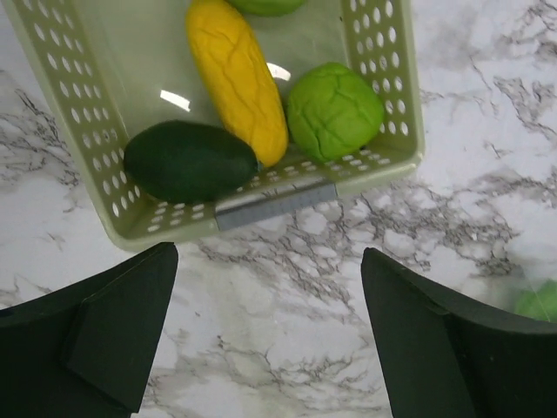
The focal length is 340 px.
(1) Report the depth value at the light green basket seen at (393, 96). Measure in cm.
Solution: 22.8 cm
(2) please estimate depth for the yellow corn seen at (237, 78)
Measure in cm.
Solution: 22.4 cm
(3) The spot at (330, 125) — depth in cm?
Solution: 22.3 cm
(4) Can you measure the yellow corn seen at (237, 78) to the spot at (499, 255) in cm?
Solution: 32.5 cm
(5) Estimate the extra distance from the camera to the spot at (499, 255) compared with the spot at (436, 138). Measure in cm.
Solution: 5.0 cm
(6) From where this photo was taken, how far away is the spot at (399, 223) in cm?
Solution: 33.0 cm
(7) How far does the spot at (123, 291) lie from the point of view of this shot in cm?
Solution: 10.1 cm
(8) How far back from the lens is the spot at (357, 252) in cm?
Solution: 33.2 cm
